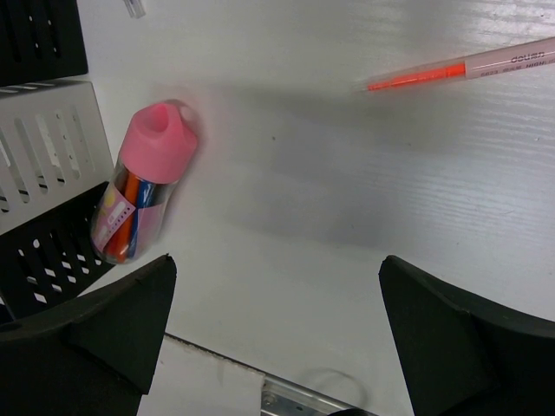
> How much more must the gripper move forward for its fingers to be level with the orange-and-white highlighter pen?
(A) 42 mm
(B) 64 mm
B
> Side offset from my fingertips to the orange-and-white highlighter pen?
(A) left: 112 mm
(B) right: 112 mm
B
